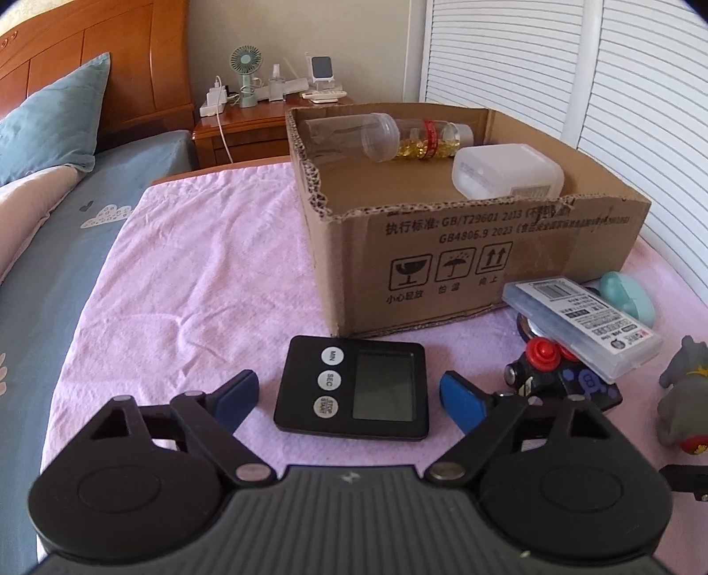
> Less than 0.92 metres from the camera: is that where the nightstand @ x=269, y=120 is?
yes
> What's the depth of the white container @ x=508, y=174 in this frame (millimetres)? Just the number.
217
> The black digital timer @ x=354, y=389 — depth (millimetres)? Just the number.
147
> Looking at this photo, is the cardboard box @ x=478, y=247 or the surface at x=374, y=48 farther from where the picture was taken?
surface at x=374, y=48
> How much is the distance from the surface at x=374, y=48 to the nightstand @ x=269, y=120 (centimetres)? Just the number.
60.5
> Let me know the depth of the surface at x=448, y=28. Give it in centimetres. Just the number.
80.2
